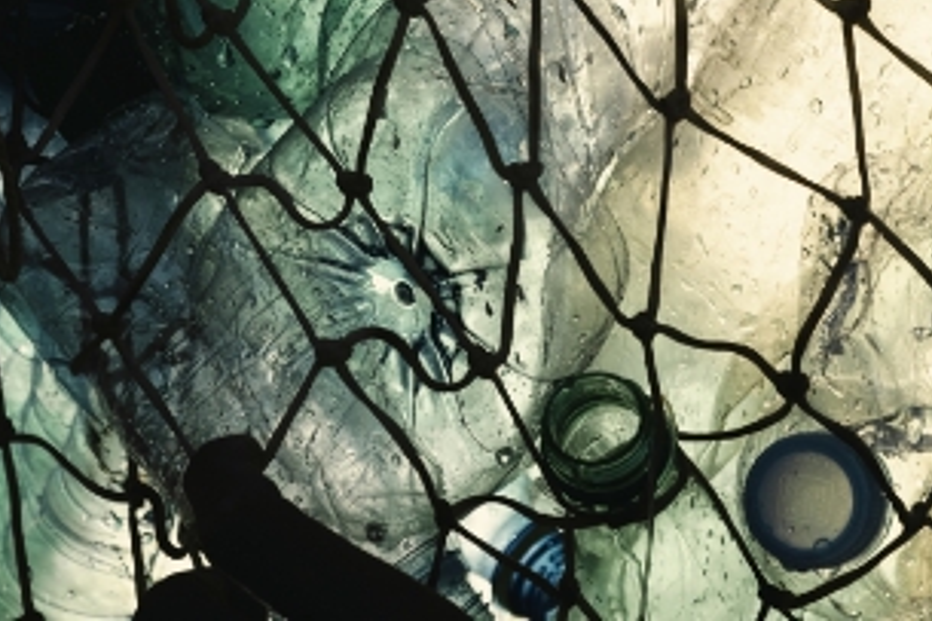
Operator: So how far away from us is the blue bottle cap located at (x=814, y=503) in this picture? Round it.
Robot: 60 cm
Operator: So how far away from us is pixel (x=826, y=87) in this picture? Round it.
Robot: 68 cm
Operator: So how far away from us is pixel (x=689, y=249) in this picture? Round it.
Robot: 67 cm
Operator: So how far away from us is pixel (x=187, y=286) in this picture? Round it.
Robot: 65 cm
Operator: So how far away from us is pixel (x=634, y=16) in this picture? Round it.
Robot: 70 cm
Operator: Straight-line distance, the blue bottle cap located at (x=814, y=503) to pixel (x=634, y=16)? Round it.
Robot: 14 cm
